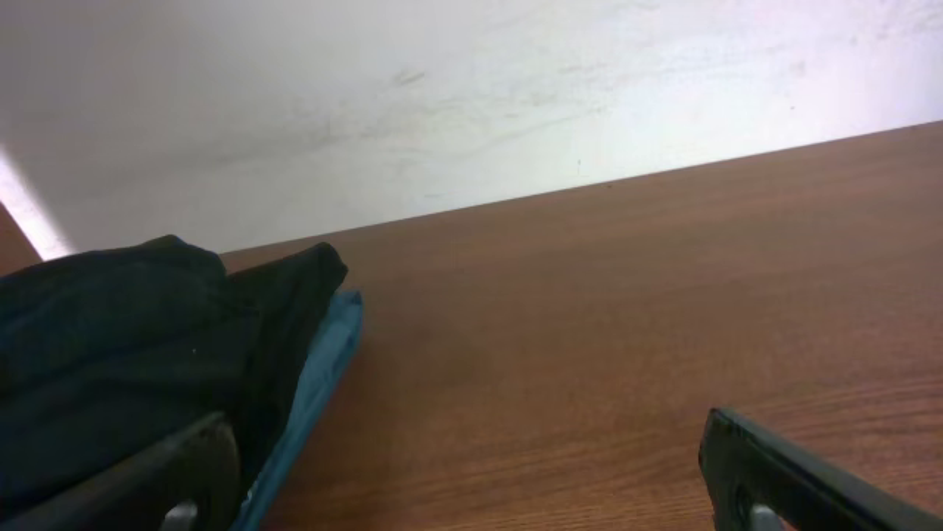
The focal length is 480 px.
Quick sanity check: is the cloth near (332, 348) closer than 0.67 m to the end effector tips? (yes/no)
yes
Where does the long black fabric garment near (149, 341) sit, left or right, with respect to the gripper? Use a full sentence.
For alignment with the long black fabric garment near (149, 341), the direction of travel is left.
Estimate the distance from the camera to the long black fabric garment near (149, 341). Measure in m. No need to be exact. Use a full sentence.
The long black fabric garment near (149, 341) has a depth from the camera of 0.21 m.
